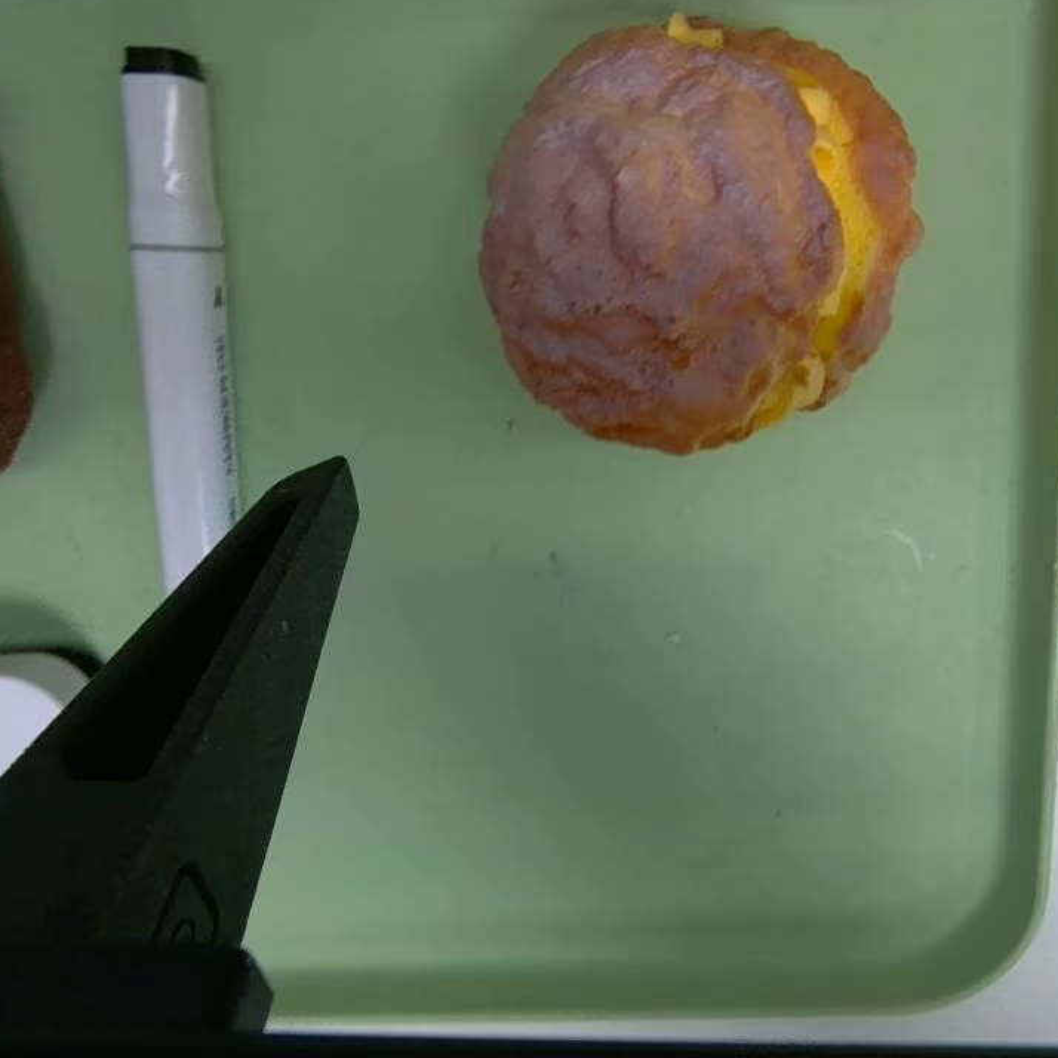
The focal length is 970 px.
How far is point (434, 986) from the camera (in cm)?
24.6
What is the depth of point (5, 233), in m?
0.201
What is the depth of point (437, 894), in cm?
23.9
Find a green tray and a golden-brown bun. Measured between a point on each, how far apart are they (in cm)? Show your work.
Green tray: pixel (670, 789), depth ≈ 22.7 cm
Golden-brown bun: pixel (664, 240), depth ≈ 13.8 cm
Difference in the image plane ≈ 10.3 cm
Depth difference = 22.7 − 13.8 = 8.9 cm
Straight-line distance = √(difference in the image plane² + depth difference²) = √(10.3² + 8.9²) = 13.6 cm
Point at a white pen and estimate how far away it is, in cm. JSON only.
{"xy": [177, 248], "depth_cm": 18.9}
